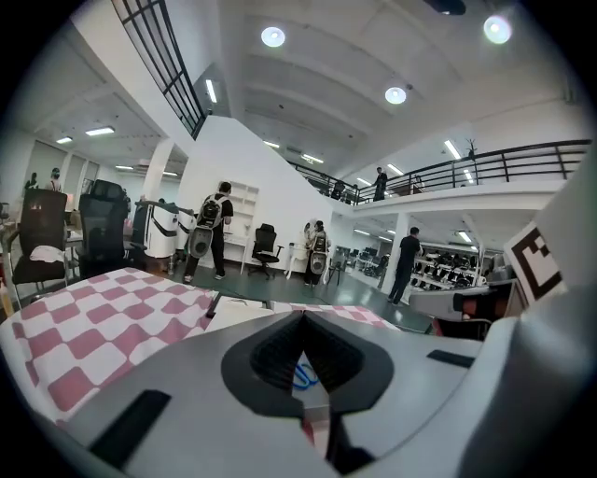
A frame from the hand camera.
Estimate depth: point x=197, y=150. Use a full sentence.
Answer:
The estimated depth of point x=197, y=150 from the camera is 270.3 centimeters.
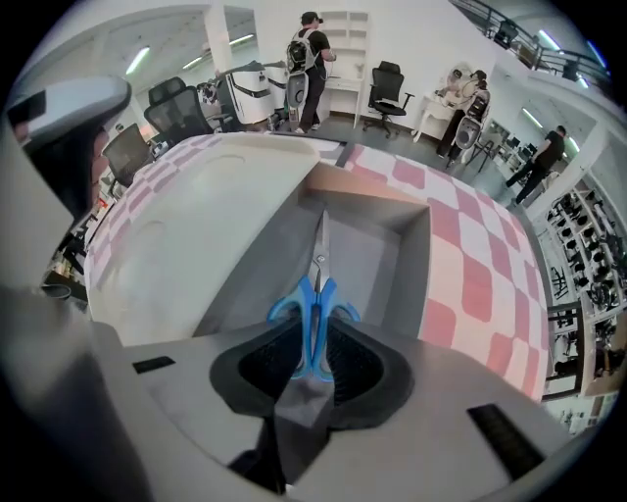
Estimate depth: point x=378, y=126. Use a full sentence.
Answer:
The estimated depth of point x=378, y=126 from the camera is 202.4 centimeters.
